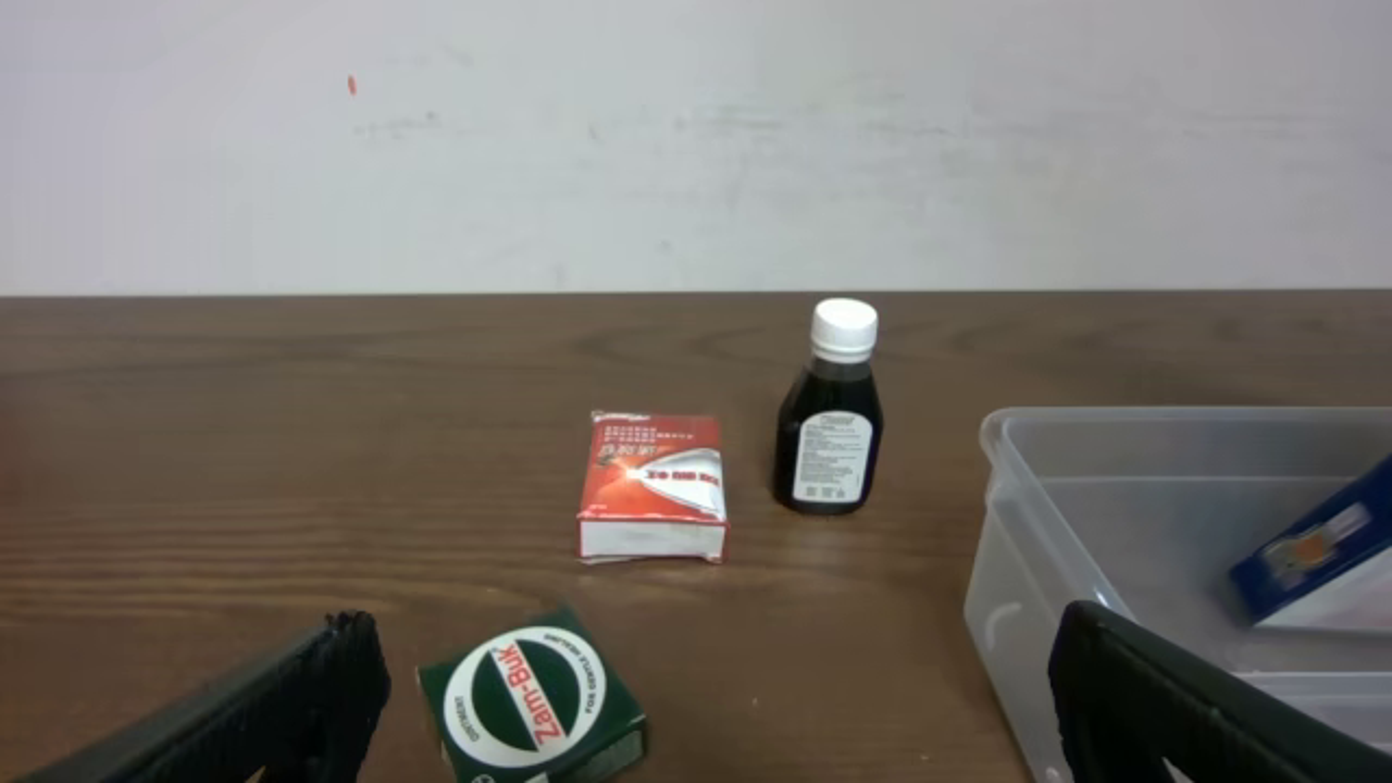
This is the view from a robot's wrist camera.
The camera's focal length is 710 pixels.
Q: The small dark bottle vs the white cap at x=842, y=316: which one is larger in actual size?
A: small dark bottle
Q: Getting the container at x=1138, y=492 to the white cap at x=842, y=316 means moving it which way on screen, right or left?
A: left
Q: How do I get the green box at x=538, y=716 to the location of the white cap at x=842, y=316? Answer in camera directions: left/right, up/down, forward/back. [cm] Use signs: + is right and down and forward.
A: 12.1, -14.5, 8.8
